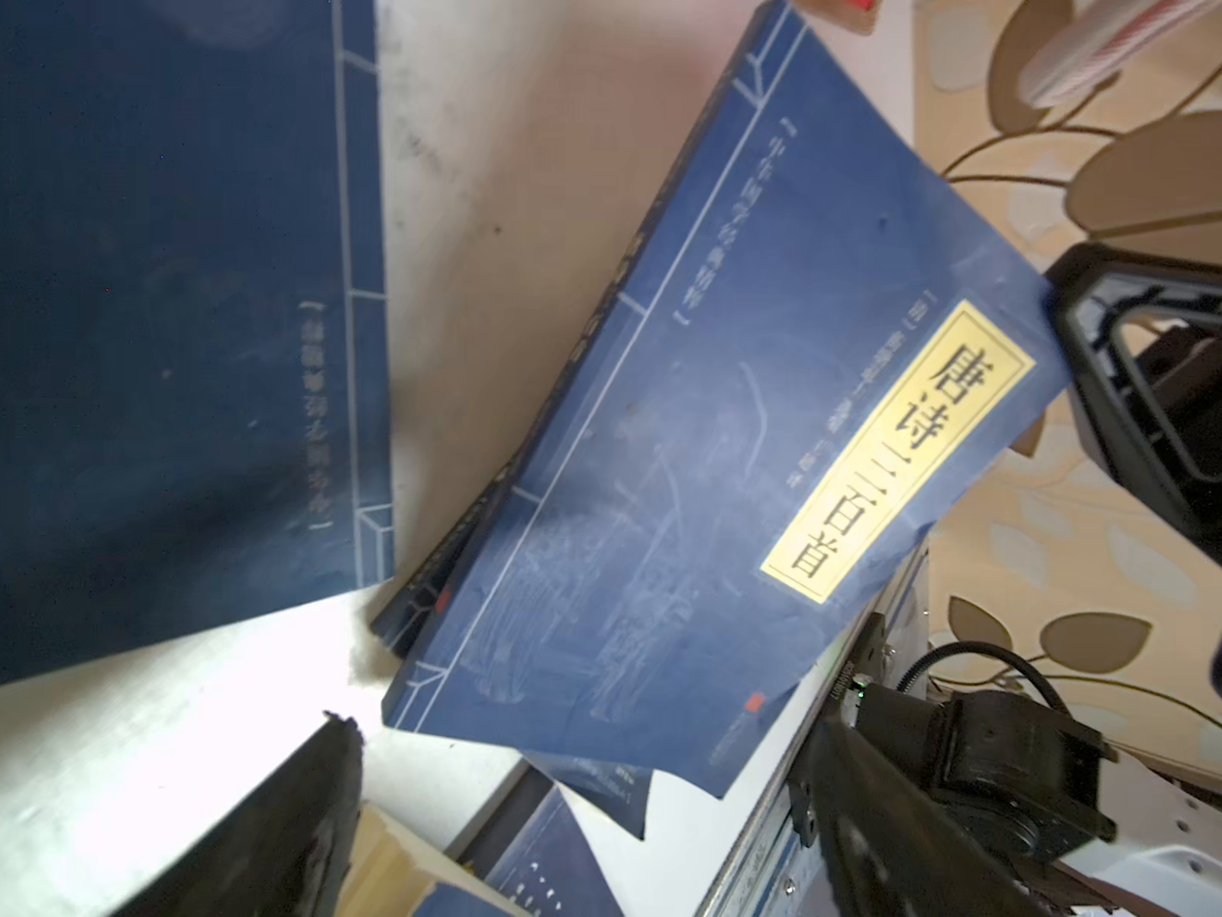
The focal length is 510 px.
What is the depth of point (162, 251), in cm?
9.4
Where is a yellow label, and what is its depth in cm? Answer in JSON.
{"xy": [968, 367], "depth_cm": 15.9}
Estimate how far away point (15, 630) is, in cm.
8.4
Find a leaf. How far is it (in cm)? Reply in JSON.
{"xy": [1091, 641], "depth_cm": 55.7}
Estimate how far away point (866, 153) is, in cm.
13.7
